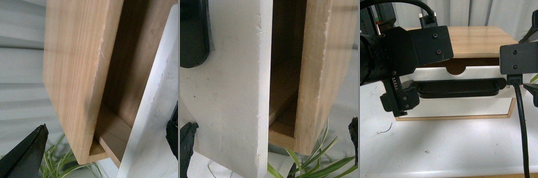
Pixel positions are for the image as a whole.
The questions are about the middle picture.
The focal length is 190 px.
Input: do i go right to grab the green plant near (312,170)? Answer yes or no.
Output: yes
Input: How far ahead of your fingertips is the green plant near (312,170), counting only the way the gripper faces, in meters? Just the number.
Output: 0.212
